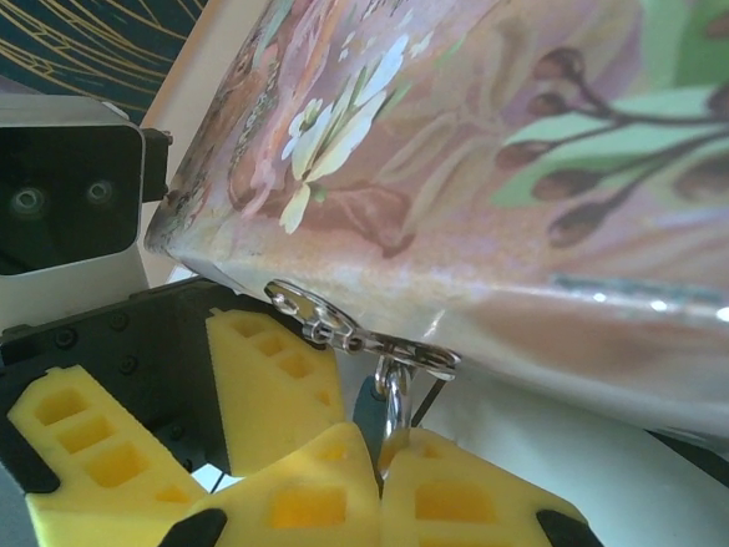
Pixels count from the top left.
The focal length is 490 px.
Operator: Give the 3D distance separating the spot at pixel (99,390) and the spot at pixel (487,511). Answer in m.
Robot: 0.097 metres
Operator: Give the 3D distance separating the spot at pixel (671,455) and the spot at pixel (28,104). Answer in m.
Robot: 0.172 metres
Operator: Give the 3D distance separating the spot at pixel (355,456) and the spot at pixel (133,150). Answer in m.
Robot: 0.111 metres
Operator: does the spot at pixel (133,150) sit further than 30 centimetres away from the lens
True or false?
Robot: false
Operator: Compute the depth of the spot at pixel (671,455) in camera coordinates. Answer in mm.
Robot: 100 millimetres
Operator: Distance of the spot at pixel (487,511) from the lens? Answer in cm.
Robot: 6.6 centimetres
